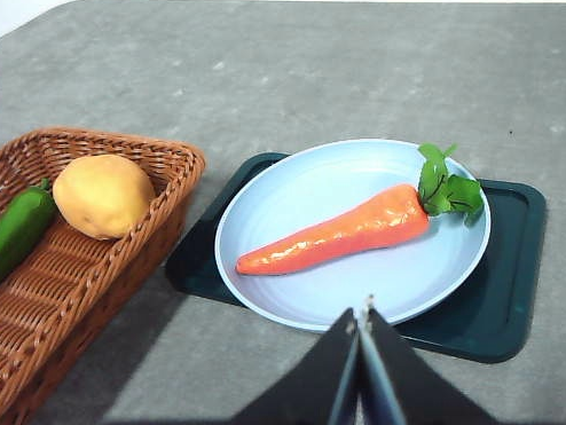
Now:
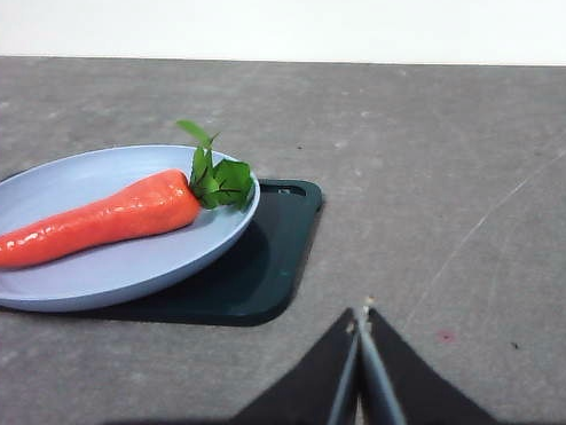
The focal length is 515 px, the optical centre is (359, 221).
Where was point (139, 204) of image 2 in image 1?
[377, 223]
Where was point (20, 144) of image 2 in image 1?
[244, 117]
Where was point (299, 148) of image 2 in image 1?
[511, 132]
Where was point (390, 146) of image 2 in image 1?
out of view
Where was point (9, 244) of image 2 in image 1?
[273, 256]
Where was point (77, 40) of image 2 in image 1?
out of view
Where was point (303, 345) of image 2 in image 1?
[544, 394]
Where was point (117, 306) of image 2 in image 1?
hidden
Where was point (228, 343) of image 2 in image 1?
[470, 379]
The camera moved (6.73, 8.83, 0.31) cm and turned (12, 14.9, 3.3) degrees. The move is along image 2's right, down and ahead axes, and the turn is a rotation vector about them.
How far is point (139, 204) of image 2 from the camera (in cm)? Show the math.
Match in image 1: (377, 223)
Lens distortion: small
Corrected for the turn = (377, 223) rotated by (-12, -14.9, -3.3) degrees = (243, 338)
Shift in y = 338 - 204 = 134 px
Pixels from centre = 338 - 221 = 117 px
Depth = (focal length · move down - pixels from centre · move ahead) / shift = (515 · 8.83 - 117 · 0.31) / 134 = (4547.45 - 36.27) / 134 = 4511.18 / 134 = 33.7 cm
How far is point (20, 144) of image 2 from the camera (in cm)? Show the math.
Match in image 1: (244, 117)
Lens distortion: small
Corrected for the turn = (244, 117) rotated by (-12, -14.9, -3.3) degrees = (91, 233)
Shift in y = 233 - 144 = 89 px
Pixels from centre = 233 - 221 = 12 px
Depth = (focal length · move down - pixels from centre · move ahead) / shift = (515 · 8.83 - 12 · 0.31) / 89 = (4547.45 - 3.72) / 89 = 4543.73 / 89 = 51.1 cm
